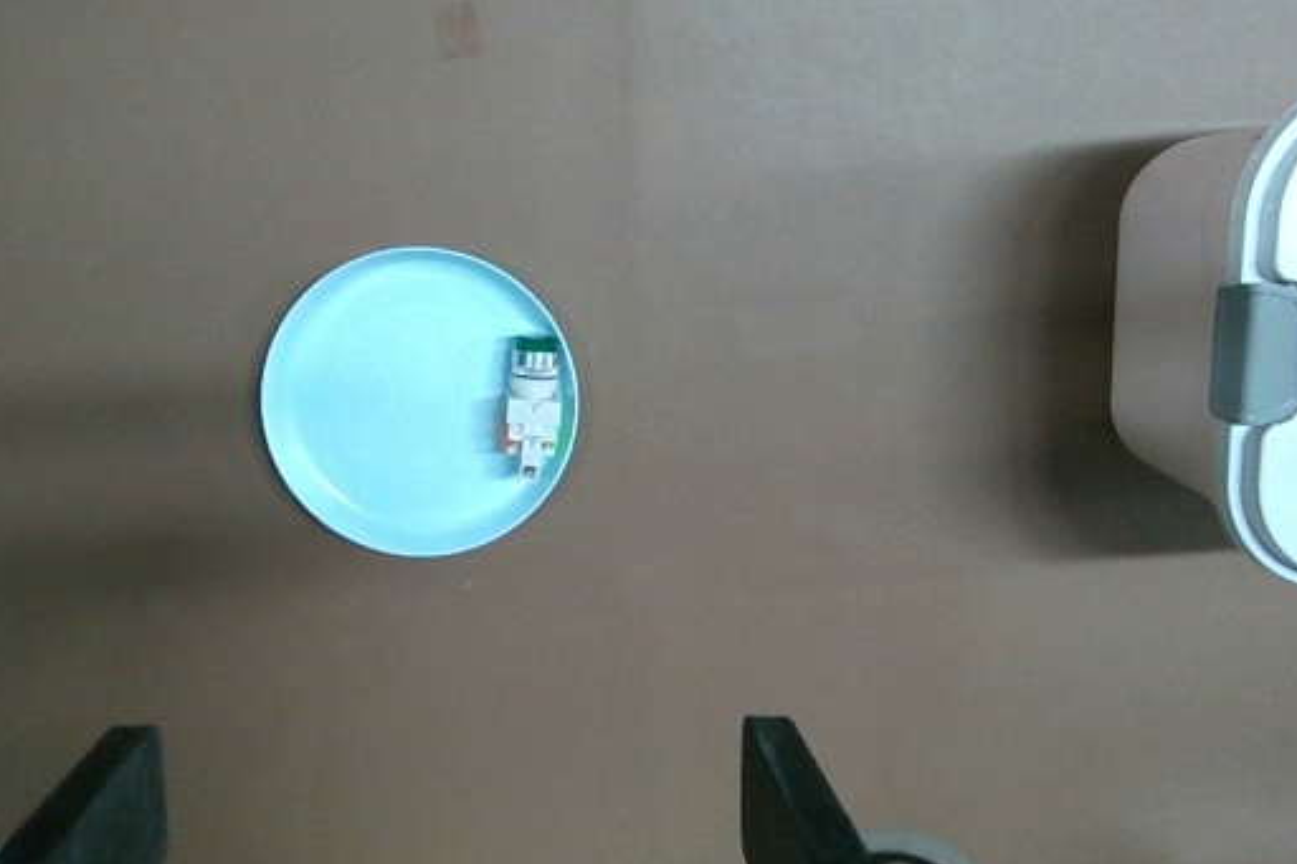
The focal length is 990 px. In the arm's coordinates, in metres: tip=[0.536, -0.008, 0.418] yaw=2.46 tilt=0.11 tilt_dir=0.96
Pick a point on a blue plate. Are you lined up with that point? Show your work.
Blue plate: pixel (386, 368)
Where the gripper would land: (496, 341)
Offset right in the image ≈ -0.065 m
Offset up in the image ≈ -0.015 m
Image right, in the arm's axes = (cos(yaw), sin(yaw)) = (cos(2.46), sin(2.46)) = (-0.777, 0.630)
Image up, in the arm's axes = (-sin(yaw), cos(yaw)) = (-0.630, -0.777)
Move = offset right × image right + offset up × image up = -0.065 × (-0.777, 0.630) + (-0.015) × (-0.630, -0.777) = (0.060, -0.029) m
Target = tip + move = (0.536, -0.008) + (0.060, -0.029) = (0.596, -0.037) m
Length of the move = √(0.060² + (-0.029)²) = 0.067 m
Lined up (within 0.02 m)? 0.067 ≥ 0.02, so no
